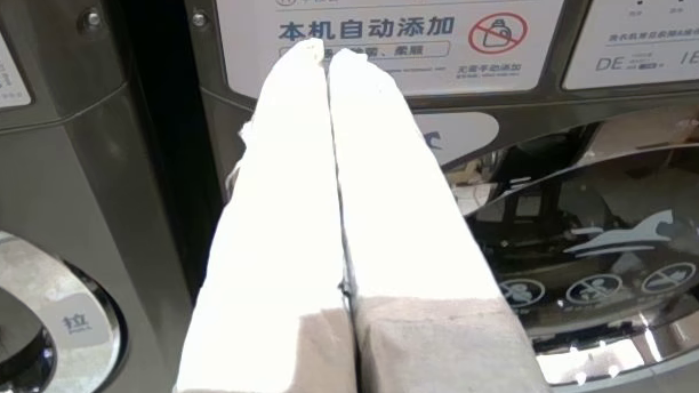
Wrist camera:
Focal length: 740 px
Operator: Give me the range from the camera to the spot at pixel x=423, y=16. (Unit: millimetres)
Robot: Roughly 412 millimetres.
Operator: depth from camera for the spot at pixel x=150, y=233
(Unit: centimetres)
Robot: I'd estimate 61.4 centimetres.
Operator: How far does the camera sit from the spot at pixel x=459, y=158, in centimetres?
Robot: 52.9 centimetres.
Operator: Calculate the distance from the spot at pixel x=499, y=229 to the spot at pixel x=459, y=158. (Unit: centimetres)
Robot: approx 15.3 centimetres
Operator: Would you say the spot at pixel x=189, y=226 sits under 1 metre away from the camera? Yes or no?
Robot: Yes.
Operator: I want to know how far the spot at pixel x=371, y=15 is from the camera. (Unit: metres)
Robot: It's 0.408 metres away.
